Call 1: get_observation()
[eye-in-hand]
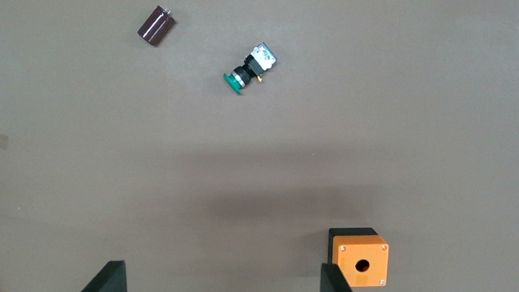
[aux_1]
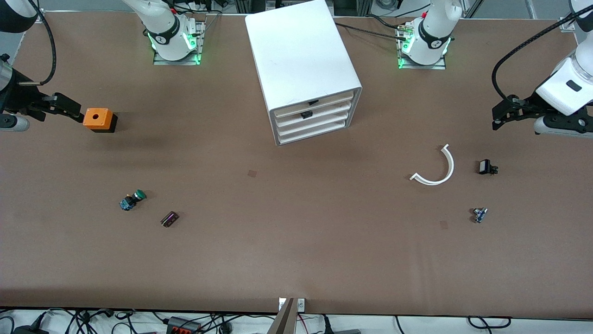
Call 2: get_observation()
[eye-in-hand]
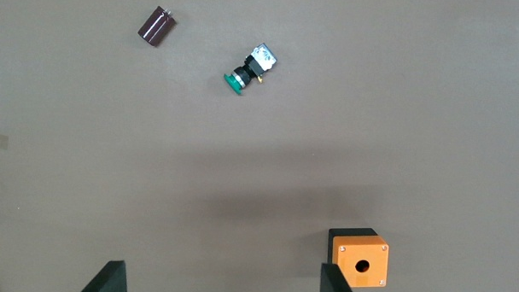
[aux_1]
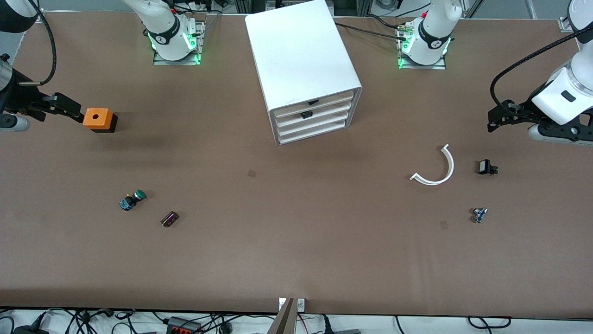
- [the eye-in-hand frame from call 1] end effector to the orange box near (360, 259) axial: 324 millimetres
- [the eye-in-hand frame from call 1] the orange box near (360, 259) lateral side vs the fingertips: right
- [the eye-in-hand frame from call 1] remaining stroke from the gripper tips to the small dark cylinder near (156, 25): 343 millimetres
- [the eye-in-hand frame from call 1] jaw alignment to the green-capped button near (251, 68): right by 19 millimetres, up by 141 millimetres
